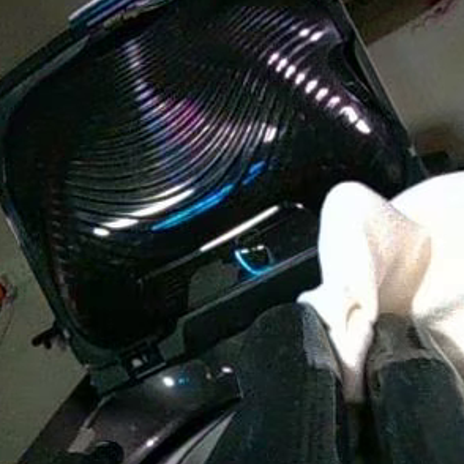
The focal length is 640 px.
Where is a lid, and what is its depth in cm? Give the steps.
Pixel: (163, 150)
Endpoints: (18, 236), (370, 65)
Size in pixels = √((370 − 18)² + (236 − 65)²) = 391 px
True size ≈ 44.6 cm
Distance = focal length × true size ÷ size in pixels = 640 × 44.6 ÷ 391 = 73.0 cm
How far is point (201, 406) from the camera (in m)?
0.74
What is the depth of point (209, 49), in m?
0.69
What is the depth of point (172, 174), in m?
0.71
